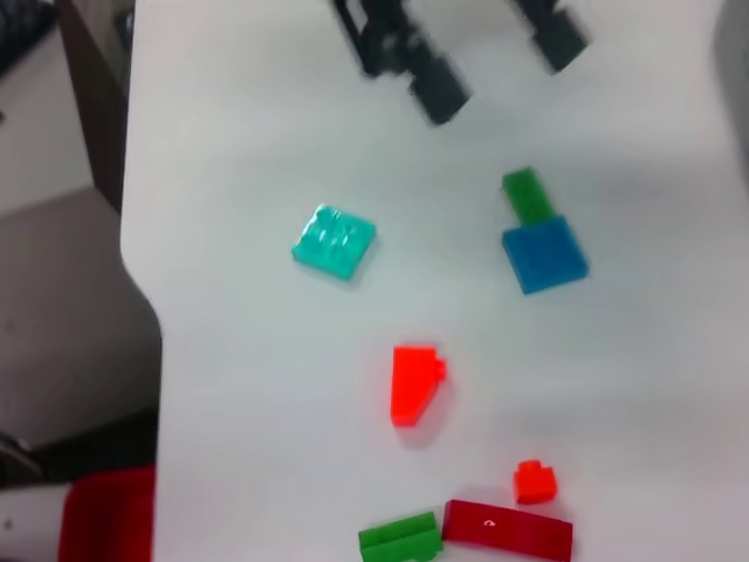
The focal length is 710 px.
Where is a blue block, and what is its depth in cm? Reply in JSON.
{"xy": [547, 258], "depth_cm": 33.4}
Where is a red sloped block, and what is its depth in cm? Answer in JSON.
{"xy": [417, 365], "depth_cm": 31.0}
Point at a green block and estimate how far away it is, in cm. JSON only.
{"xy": [523, 187], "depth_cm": 35.4}
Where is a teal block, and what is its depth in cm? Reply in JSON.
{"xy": [334, 242], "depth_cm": 34.8}
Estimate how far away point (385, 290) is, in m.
0.344
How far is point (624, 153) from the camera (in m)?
0.368
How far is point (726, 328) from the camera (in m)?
0.319
